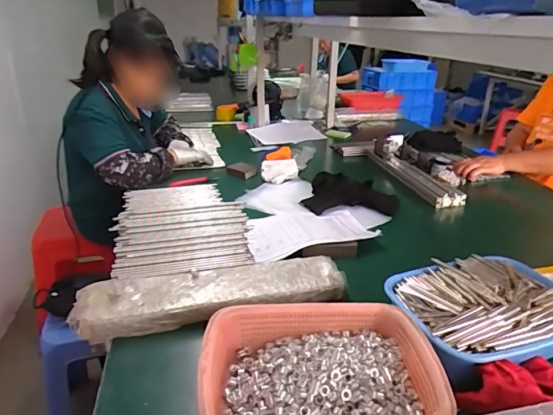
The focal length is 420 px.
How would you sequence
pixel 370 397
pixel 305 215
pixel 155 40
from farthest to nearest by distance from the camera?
pixel 155 40 → pixel 305 215 → pixel 370 397

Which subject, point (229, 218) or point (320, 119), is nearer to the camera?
point (229, 218)

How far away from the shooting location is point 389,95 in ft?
6.96

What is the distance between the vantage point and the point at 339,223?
39.78 inches

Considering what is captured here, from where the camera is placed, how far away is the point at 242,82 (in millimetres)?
2600

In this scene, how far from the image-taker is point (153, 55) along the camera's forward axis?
3.961 feet

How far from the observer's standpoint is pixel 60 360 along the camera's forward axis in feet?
3.42

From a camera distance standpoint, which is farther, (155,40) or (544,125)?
(544,125)

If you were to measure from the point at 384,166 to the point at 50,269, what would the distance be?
121.2 centimetres

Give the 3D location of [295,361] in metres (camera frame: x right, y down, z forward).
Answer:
(0.025, 0.201, 0.547)

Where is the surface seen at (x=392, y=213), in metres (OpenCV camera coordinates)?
(0.302, 0.016, 1.082)

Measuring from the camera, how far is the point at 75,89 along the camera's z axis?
3.866 feet

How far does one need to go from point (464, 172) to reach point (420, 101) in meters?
1.14

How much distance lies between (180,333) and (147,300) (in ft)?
0.24

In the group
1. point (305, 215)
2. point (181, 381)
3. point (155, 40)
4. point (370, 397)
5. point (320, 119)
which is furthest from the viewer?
point (320, 119)

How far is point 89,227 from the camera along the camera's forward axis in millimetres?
1383

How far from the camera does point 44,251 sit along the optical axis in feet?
4.72

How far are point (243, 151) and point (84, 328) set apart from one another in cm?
101.8

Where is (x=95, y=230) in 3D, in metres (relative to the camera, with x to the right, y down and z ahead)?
(-0.595, 0.074, 1.387)

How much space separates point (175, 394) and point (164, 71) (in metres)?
0.98

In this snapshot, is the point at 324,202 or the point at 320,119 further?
the point at 320,119

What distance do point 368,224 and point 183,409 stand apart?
0.64 metres

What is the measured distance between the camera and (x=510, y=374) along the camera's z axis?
1.690 ft
